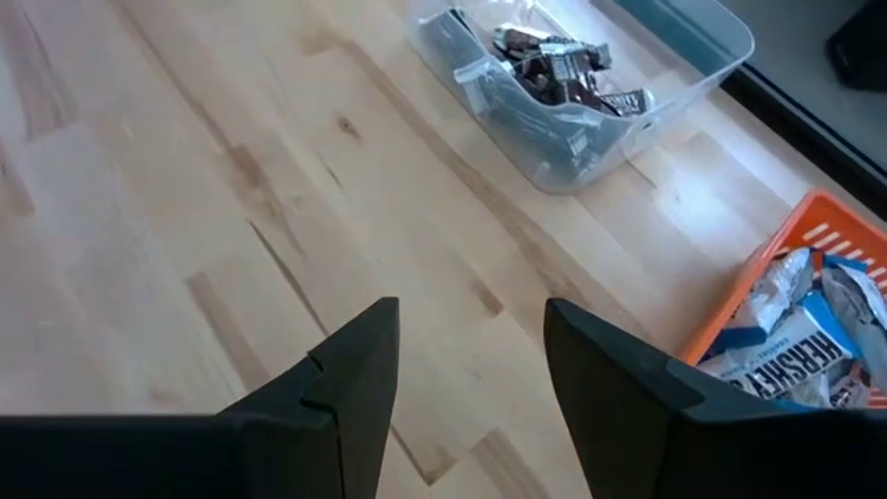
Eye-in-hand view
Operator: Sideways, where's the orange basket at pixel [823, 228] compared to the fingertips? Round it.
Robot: right: 8 in
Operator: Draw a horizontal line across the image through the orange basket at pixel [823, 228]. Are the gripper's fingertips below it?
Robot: yes
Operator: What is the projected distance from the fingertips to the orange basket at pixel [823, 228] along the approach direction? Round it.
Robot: 6 in
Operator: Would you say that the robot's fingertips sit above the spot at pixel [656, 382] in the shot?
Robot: yes
